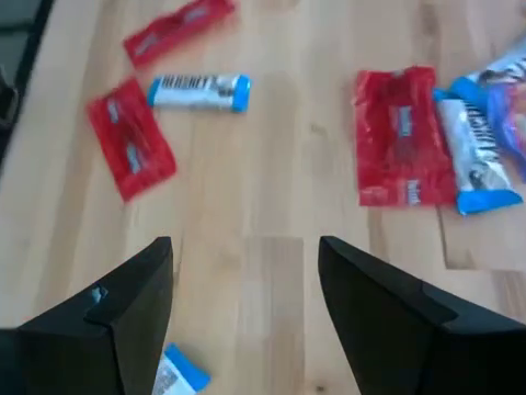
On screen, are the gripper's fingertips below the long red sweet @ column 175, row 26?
Yes.
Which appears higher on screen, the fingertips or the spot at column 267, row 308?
The fingertips.
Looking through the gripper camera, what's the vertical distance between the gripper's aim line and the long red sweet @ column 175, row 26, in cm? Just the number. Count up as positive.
+8.5
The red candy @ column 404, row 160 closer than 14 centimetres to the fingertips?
No.
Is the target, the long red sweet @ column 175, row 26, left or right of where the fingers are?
left
